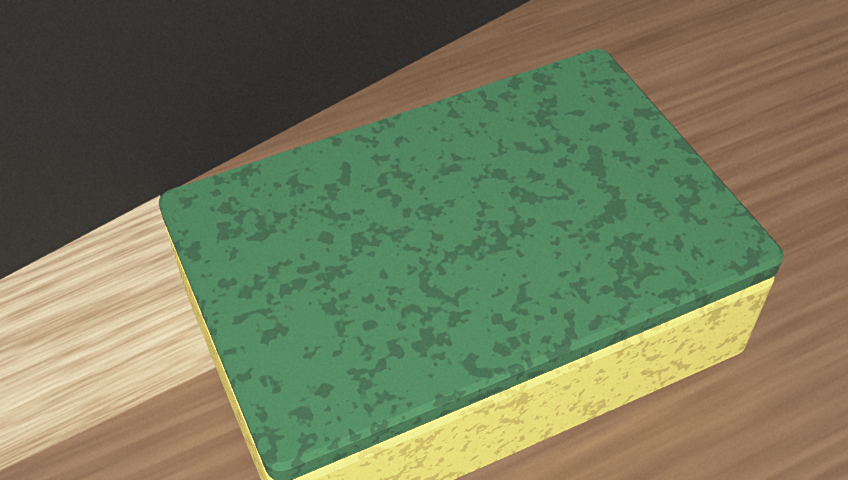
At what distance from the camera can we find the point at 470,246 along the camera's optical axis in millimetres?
196

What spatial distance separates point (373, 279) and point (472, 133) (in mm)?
43

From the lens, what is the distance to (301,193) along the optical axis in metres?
0.205

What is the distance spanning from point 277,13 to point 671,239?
104 mm

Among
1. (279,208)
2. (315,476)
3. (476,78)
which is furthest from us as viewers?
(476,78)

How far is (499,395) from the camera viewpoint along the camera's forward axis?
0.604 ft

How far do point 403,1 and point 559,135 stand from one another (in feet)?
0.229

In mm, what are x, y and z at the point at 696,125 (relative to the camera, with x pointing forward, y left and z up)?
(264, -70, 29)

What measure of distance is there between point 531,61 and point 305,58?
6.5 centimetres

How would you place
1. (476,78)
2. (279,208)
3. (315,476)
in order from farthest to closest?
(476,78)
(279,208)
(315,476)

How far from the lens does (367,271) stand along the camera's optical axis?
0.193 m

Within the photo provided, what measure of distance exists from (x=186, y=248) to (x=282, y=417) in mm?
42

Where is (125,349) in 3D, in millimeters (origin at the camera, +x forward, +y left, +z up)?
(222, 64, -24)

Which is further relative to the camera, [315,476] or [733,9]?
[733,9]

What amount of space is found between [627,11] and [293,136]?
10.4 cm

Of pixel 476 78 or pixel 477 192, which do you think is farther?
pixel 476 78

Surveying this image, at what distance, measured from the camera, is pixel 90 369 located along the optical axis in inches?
8.62

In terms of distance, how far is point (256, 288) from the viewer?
0.624 feet

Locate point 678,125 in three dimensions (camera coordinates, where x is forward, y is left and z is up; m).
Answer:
(0.264, -0.065, 0.029)

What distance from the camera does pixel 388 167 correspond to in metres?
0.209

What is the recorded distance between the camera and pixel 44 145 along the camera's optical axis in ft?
0.716

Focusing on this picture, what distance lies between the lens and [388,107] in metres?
0.269
